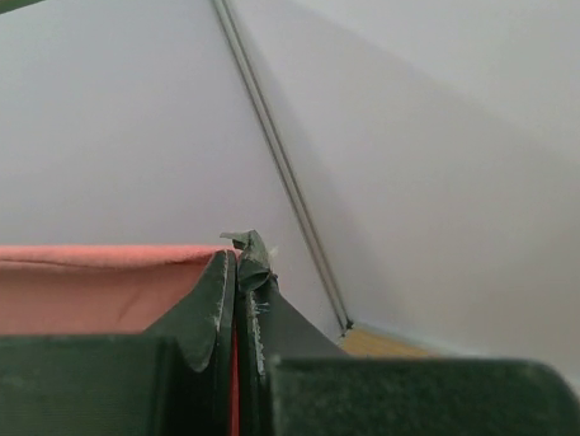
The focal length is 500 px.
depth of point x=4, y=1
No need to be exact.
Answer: 338 centimeters from the camera.
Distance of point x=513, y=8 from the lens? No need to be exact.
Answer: Approximately 67 centimeters.
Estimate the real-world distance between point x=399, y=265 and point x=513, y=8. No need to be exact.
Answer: Roughly 56 centimeters.
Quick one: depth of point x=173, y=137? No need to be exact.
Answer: Close to 99 centimeters.
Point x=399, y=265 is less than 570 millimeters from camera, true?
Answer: No.
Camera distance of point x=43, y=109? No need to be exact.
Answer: 83 centimeters from the camera.
